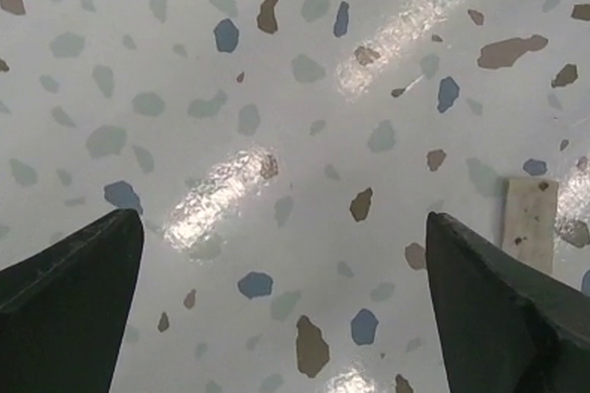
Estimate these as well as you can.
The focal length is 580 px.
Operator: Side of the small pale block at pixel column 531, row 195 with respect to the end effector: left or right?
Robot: Right.
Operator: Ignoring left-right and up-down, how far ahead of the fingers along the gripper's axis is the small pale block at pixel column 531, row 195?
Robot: 57 mm.
